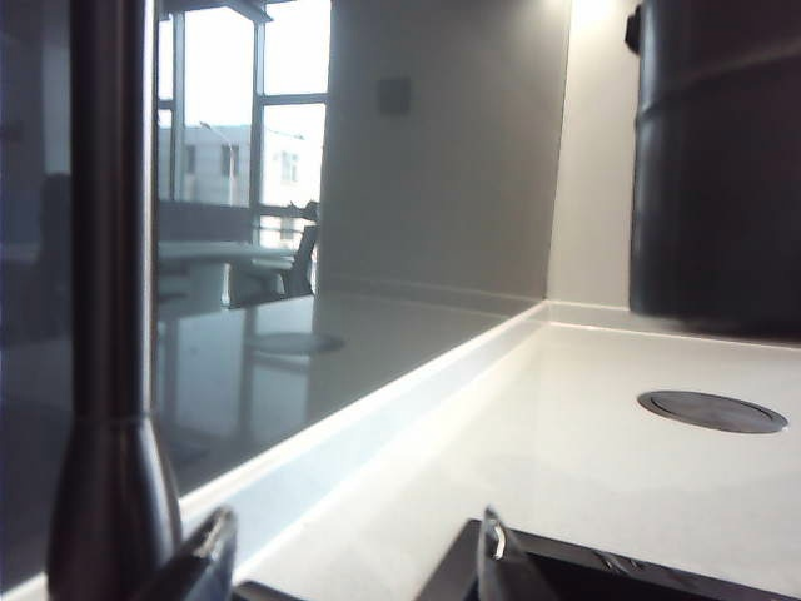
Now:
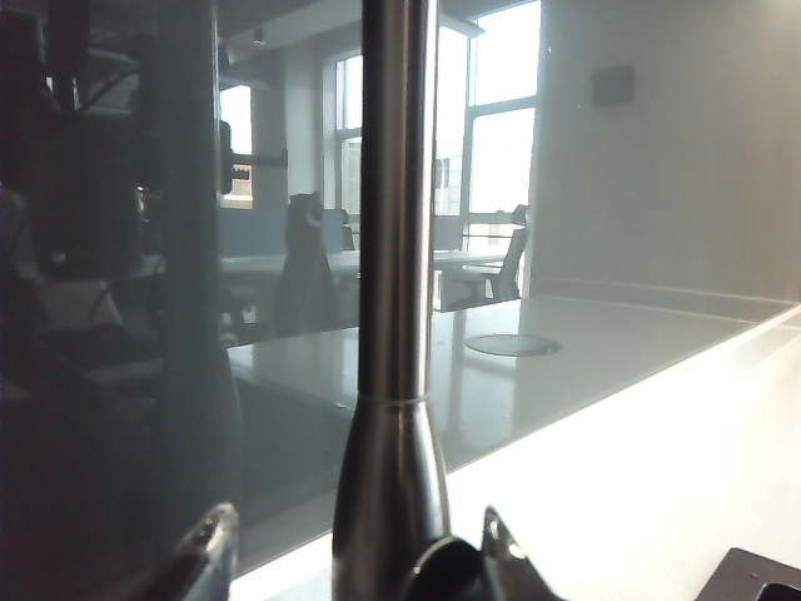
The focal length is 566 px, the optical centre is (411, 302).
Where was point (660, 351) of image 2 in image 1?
[424, 345]
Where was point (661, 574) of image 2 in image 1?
[409, 549]
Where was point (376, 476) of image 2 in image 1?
[92, 498]
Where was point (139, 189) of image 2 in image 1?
out of view
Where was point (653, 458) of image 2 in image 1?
[414, 444]
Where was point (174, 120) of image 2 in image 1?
out of view
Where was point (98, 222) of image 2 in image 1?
out of view
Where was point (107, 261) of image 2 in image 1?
out of view
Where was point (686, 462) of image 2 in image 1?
[441, 444]
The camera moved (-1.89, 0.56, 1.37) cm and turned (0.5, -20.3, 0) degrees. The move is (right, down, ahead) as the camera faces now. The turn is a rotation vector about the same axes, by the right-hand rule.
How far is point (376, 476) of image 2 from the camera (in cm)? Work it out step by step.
Match in image 1: (92, 498)
Lens distortion: small
Corrected for the turn = (92, 498) rotated by (-0.5, 20.3, 0) degrees = (320, 480)
Parallax in x = 320 - 376 = -56 px
Pixels from centre = 320 - 411 = -91 px
Depth = (focal length · move right - pixels from centre · move ahead) / parallax = (566 · (-1.89) - (-91) · 1.37) / (-56) = (-1069.74 - (-124.67)) / (-56) = -945.07 / (-56) = 16.9 cm
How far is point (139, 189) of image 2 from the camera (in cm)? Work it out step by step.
Match in image 1: out of view, so can't triangulate
Estimated depth ≈ 20.1 cm
